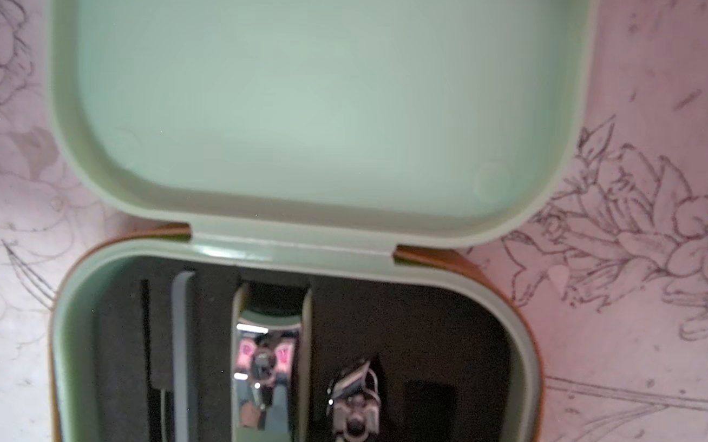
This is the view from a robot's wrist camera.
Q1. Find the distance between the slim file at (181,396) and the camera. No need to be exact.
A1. 9 centimeters.

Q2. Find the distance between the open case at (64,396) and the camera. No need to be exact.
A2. 9 centimeters.

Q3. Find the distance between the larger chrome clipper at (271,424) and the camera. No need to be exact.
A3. 9 centimeters.

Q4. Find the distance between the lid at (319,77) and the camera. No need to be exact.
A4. 8 centimeters.

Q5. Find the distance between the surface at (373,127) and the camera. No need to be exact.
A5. 8 centimeters.

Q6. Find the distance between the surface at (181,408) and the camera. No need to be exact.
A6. 9 centimeters.

